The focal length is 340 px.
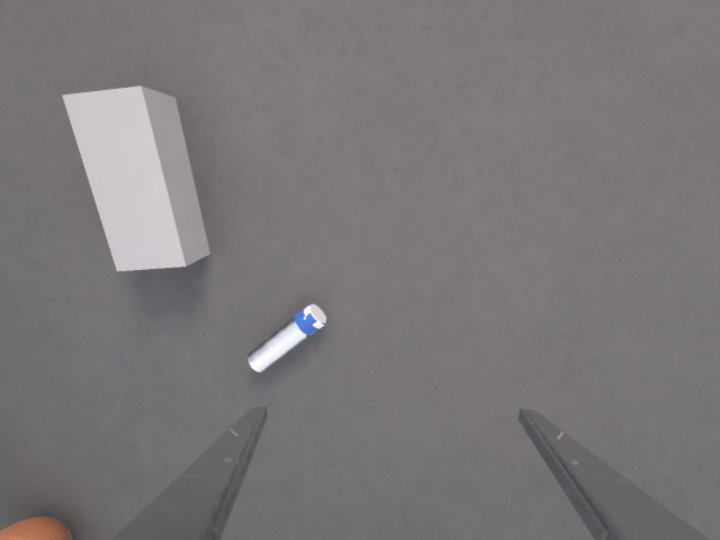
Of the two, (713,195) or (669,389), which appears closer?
(713,195)

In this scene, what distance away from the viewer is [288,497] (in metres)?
0.239

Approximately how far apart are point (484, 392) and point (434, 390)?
30 millimetres

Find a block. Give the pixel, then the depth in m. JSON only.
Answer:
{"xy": [140, 176], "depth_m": 0.153}

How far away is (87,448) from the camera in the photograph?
23.5 cm

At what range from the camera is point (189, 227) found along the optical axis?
0.557ft

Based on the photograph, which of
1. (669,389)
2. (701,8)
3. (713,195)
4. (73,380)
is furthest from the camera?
(73,380)

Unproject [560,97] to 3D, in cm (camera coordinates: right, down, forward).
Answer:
(9.4, -8.1, 15.7)

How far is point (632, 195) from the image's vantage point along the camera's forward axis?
167 mm

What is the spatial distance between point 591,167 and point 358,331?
147mm

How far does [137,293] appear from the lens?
7.79 inches

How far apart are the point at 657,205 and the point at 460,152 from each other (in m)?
0.103

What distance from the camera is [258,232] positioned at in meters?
0.183

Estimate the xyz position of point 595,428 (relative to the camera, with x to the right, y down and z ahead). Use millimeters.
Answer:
(147, 98, 209)

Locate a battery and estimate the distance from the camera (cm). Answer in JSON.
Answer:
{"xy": [287, 338], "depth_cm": 18.5}

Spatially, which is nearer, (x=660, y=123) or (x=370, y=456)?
(x=660, y=123)

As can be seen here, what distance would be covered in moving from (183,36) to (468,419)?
0.259 metres

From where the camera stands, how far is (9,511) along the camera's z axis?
258mm

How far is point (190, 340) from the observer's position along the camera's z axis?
0.205 metres
